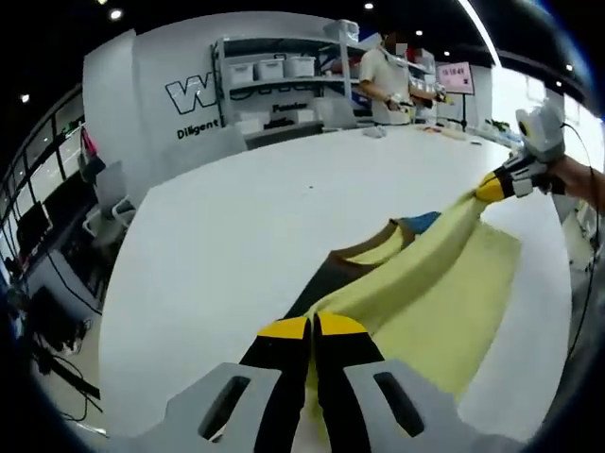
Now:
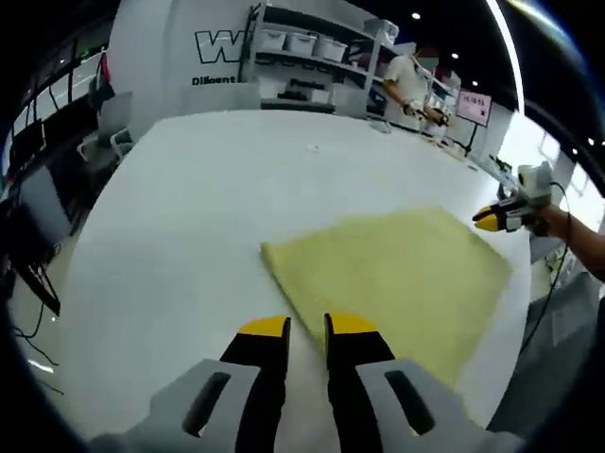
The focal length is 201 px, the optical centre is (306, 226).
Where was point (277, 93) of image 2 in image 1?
[263, 125]
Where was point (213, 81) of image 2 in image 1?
[197, 129]
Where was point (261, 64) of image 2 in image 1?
[238, 100]
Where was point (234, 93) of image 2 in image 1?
[217, 141]
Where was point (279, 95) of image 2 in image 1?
[265, 126]
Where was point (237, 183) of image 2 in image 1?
[231, 265]
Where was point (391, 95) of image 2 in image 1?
[372, 95]
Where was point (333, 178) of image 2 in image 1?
[335, 226]
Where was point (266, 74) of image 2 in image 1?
[246, 108]
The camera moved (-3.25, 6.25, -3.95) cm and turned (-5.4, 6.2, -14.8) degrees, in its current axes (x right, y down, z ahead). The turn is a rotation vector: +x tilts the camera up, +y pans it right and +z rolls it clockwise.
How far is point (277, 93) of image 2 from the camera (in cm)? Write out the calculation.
Same point in image 1: (263, 125)
Lens distortion: too large to triangulate
Estimated depth ~ 183.7 cm
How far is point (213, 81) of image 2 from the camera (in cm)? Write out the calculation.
Same point in image 1: (197, 129)
Lens distortion: too large to triangulate
Estimated depth ~ 171.2 cm
